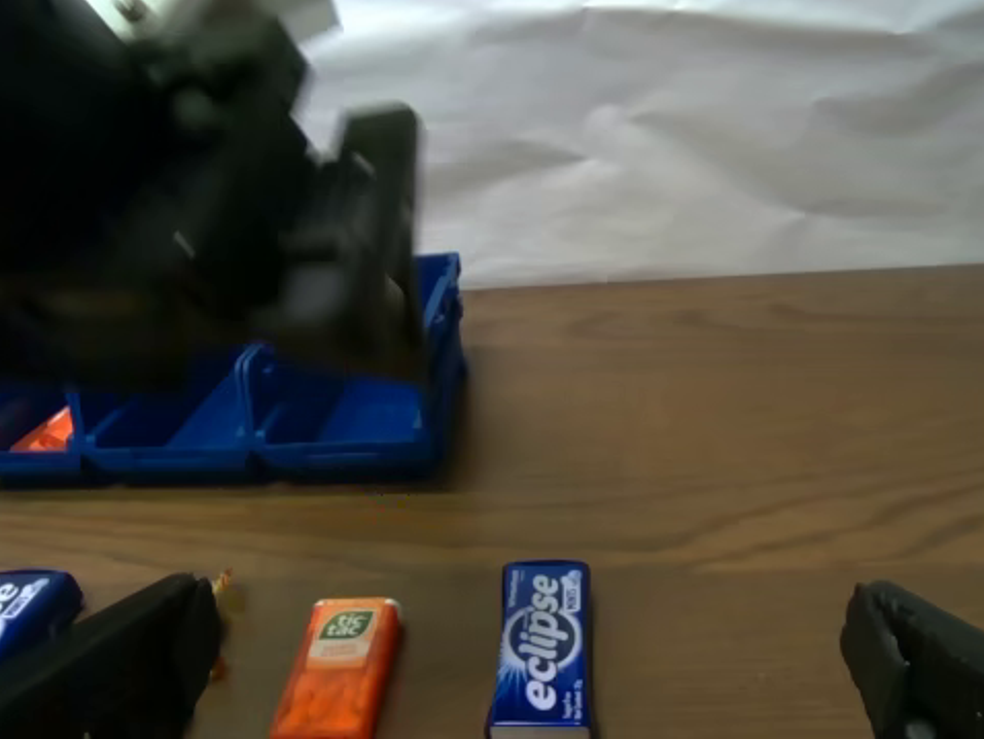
- Distance from the jaw tips to the blue pack at (544, 676) along the approach axis? Answer in a sentence.
- Along the tool axis, the blue pack at (544, 676) sits beyond the tool tip by 8.9cm.
- Distance from the jaw tips to the orange box at (328, 709) along the approach axis? Answer in a sentence.
- Along the tool axis, the orange box at (328, 709) sits beyond the tool tip by 8.8cm.
- Gripper vs the orange box at (328, 709) in the camera picture: move up or move down to point straight at it? Answer in a sentence.
- In the wrist camera image, pointing straight at the orange box at (328, 709) requires the gripper to move down.
- Gripper-frame vertical error to the blue pack at (544, 676)? Answer in a sentence.
- Viewed through the wrist-mounted camera, the blue pack at (544, 676) is displaced vertically from the gripper's boresight by 13.7cm down.
- Does the orange box at (328, 709) lie left or right of the jaws? Answer in a sentence.
- The orange box at (328, 709) is positioned to the gripper's left.
